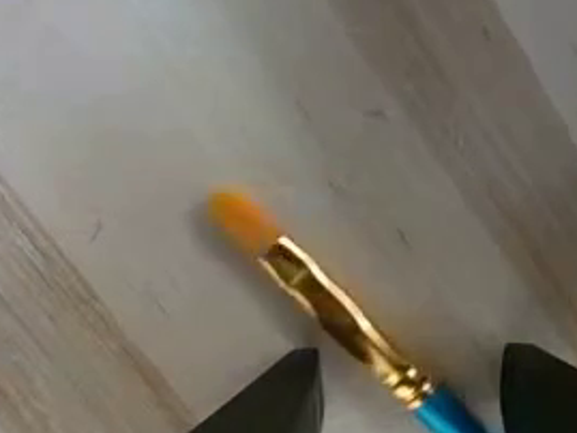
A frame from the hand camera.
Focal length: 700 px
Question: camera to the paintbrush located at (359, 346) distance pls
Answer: 103 millimetres.

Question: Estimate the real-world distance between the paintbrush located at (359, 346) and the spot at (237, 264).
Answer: 22 millimetres.

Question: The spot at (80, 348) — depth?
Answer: 106 millimetres.

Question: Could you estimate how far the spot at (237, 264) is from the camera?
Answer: 104 millimetres.

